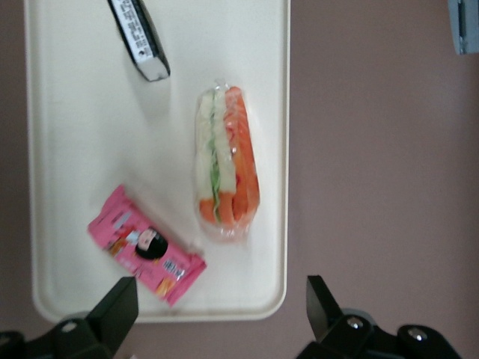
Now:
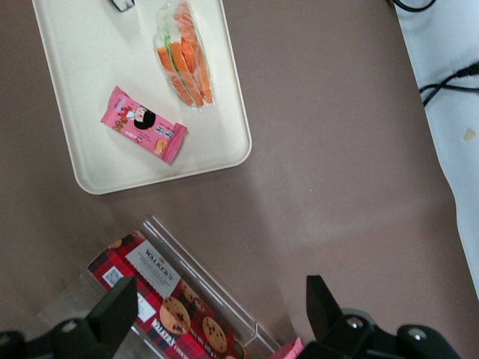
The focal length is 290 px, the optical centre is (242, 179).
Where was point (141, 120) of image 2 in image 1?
[145, 247]
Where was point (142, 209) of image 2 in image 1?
[120, 347]
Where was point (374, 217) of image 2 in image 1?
out of view
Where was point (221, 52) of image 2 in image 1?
[272, 165]
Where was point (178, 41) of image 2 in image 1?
[231, 187]
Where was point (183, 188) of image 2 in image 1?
[182, 329]
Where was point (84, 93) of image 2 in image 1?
[72, 178]
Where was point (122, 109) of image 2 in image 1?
[122, 227]
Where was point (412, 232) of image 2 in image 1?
out of view
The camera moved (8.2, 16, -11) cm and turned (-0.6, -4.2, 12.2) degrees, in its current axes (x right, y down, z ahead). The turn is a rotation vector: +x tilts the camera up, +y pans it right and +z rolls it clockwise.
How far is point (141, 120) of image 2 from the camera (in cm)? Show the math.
Match in image 1: (145, 247)
Lens distortion: small
With the camera's turn undone = (145, 247) rotated by (0.6, 4.2, -12.2) degrees = (184, 259)
Shift in y = 259 - 120 = 139 px
Pixels from centre = 259 - 179 = 80 px
Depth = (focal length · move down - pixels from centre · move ahead) / shift = (290 · 16 - 80 · (-11)) / 139 = (4640 - (-880)) / 139 = 5520 / 139 = 39.7 cm
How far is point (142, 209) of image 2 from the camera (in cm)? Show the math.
Match in image 1: (120, 347)
Lens distortion: small
With the camera's turn undone = (120, 347) rotated by (0.6, 4.2, -12.2) degrees = (181, 358)
Shift in y = 358 - 209 = 149 px
Pixels from centre = 358 - 179 = 179 px
Depth = (focal length · move down - pixels from centre · move ahead) / shift = (290 · 16 - 179 · (-11)) / 149 = (4640 - (-1969)) / 149 = 6609 / 149 = 44.4 cm
